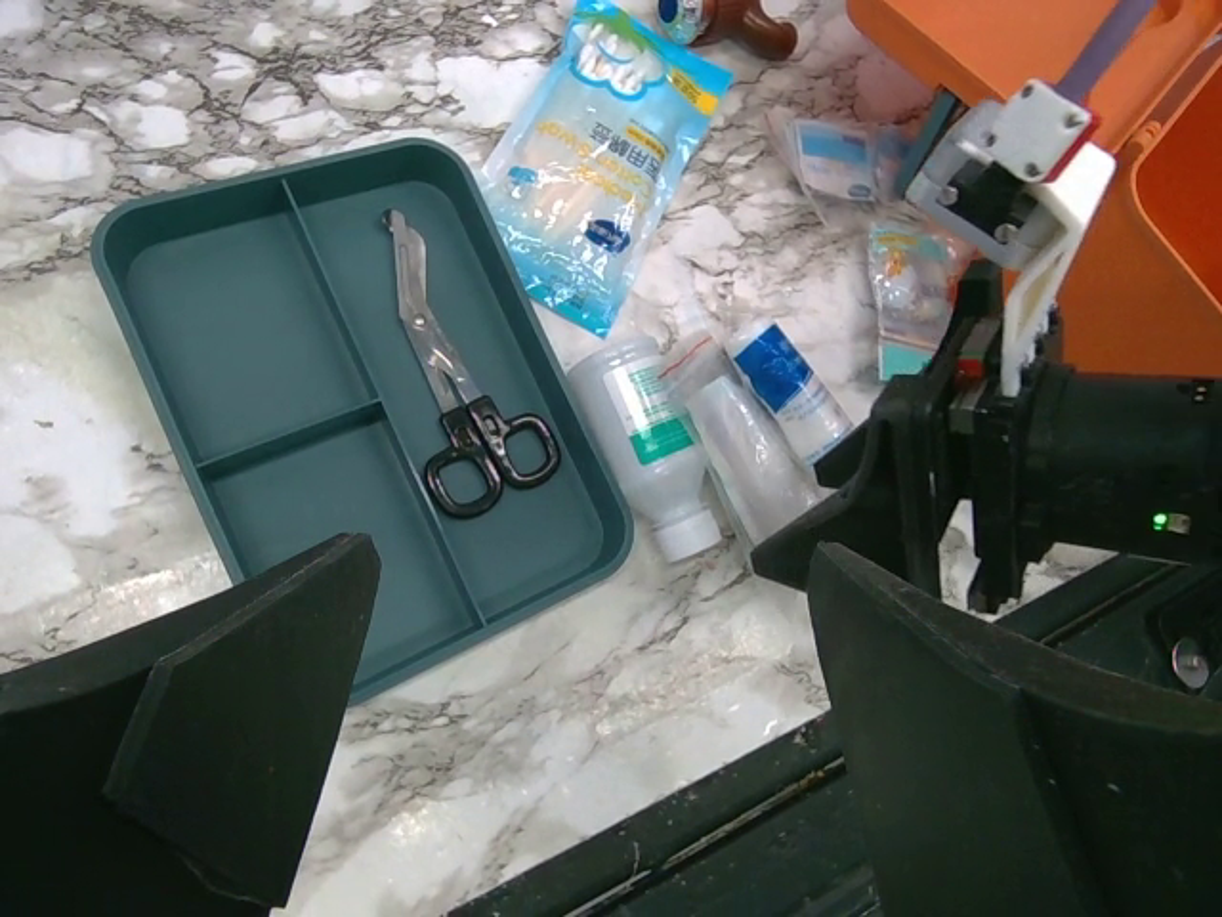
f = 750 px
Given the white bottle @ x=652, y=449, is the teal tray @ x=249, y=285 down or up from it in the picture?
up
Determine whether the white bottle is down or up from the blue packet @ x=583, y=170 in the image.
down
Toward which side of the frame must the teal tray @ x=249, y=285 be moved to get to the white bottle? Say left or right.
right
width of the white bottle less than 6 cm?
yes
in the image, relative to the blue packet, is the teal tray @ x=249, y=285 left or right?
left
